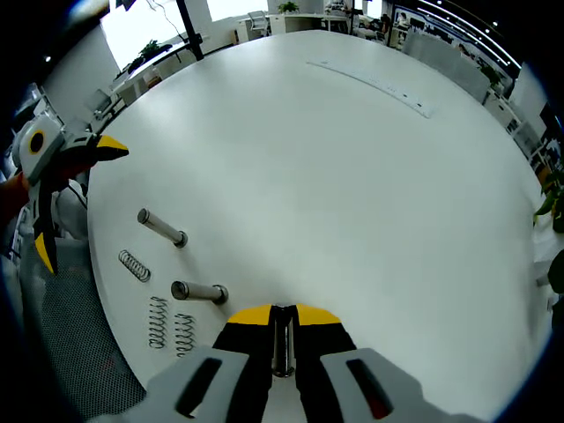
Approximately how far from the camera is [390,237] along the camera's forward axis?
150 mm

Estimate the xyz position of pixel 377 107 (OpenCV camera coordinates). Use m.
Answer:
(0.146, -0.175, 0.229)

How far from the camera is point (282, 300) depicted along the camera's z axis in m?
0.138

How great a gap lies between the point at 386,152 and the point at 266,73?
0.299 m

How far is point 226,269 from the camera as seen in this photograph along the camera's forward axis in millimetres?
151

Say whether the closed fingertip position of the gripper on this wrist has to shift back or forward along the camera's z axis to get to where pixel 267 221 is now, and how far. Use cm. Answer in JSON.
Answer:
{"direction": "forward", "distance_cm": 4.1}

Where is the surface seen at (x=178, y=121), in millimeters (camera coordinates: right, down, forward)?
(-189, -174, 258)

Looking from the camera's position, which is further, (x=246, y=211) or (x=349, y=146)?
(x=349, y=146)

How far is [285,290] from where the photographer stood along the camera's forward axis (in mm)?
141

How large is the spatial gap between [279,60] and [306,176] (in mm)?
388

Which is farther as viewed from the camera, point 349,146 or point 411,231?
point 349,146

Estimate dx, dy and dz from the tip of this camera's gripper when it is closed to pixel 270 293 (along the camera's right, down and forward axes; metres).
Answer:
(-0.016, -0.003, 0.016)

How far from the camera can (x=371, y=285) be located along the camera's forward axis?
136mm

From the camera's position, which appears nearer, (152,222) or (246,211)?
(152,222)

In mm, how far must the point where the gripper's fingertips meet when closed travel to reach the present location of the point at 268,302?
22

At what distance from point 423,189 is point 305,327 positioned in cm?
19.1

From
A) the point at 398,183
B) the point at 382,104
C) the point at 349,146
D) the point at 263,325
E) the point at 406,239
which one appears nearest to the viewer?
the point at 263,325

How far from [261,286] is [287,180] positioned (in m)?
0.104

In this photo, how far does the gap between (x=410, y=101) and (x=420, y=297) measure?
33.7 centimetres

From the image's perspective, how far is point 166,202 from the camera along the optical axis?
0.186 metres

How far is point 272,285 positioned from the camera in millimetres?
144

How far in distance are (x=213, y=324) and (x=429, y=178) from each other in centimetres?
27.7

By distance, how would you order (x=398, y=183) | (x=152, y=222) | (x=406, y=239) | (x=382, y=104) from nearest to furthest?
(x=152, y=222)
(x=406, y=239)
(x=398, y=183)
(x=382, y=104)

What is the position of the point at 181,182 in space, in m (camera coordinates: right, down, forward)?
(-0.124, -0.043, 0.196)

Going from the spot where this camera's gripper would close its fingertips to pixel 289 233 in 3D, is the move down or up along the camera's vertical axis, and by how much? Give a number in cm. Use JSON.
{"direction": "up", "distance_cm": 5.0}

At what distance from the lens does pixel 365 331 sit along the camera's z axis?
121 millimetres

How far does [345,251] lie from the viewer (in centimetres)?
15.0
